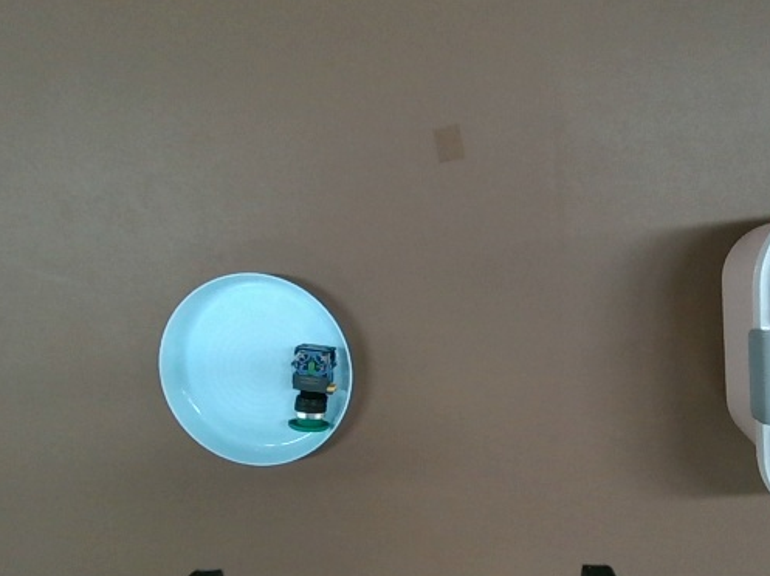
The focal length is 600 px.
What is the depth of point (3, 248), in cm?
57.1
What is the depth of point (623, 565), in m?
0.588
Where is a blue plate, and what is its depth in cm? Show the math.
Pixel: (231, 338)
Opposite edges: (174, 315), (337, 424)
Size in the image = sqrt((337 - 174)^2 + (424 - 315)^2) = 196 px
Physical size ≈ 18.4 cm
Depth = focal length * physical size / size in the image = 600 * 18.4 / 196 = 56.3 cm
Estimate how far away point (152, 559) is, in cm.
61.9
